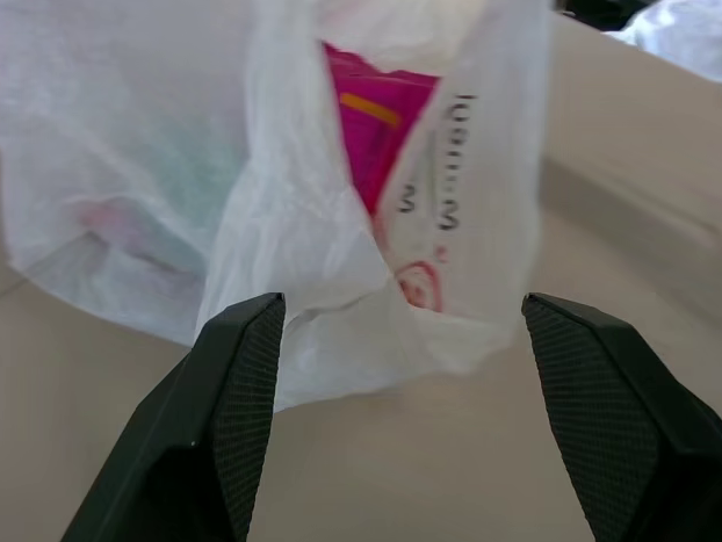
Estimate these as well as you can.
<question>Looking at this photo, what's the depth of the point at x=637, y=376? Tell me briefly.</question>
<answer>The distance between the lens and the point at x=637, y=376 is 0.067 m.</answer>
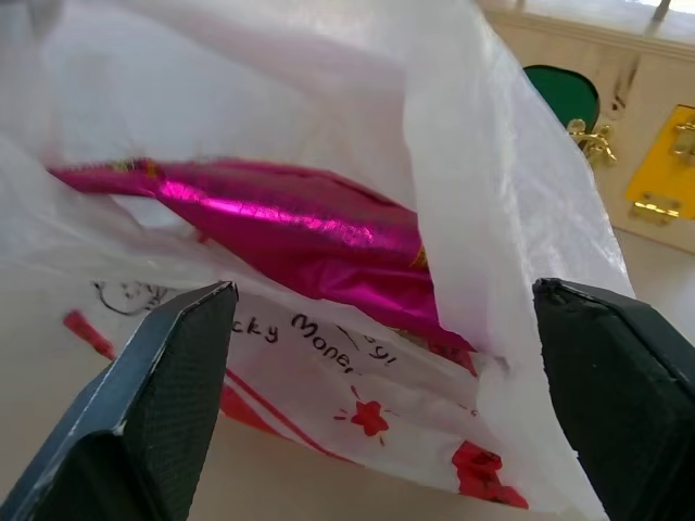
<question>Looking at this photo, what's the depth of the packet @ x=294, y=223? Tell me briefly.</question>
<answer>The distance between the lens and the packet @ x=294, y=223 is 0.117 m.</answer>
